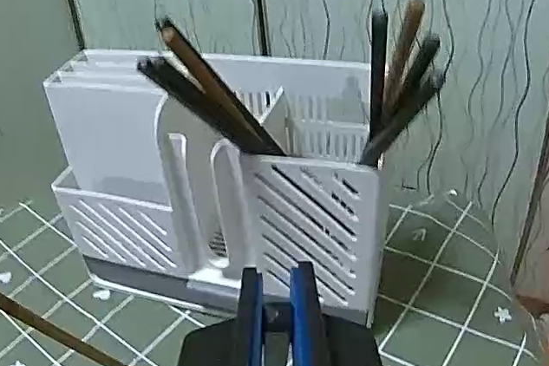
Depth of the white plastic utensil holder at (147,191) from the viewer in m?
0.383 meters.
